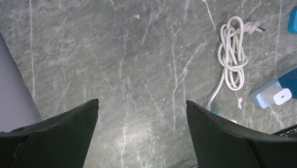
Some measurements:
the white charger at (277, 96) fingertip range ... 37 centimeters
